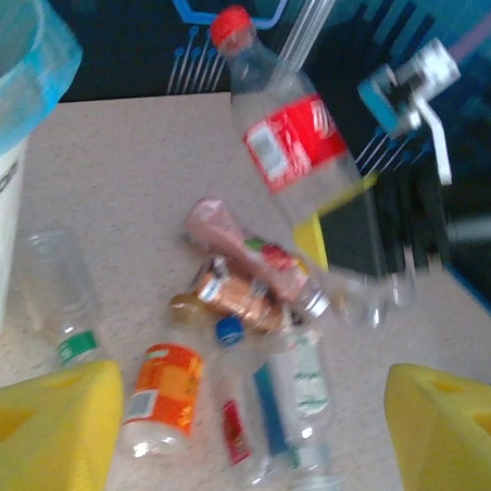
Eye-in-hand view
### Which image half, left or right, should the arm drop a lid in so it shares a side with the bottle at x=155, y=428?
left

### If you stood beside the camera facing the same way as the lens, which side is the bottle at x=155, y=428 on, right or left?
left

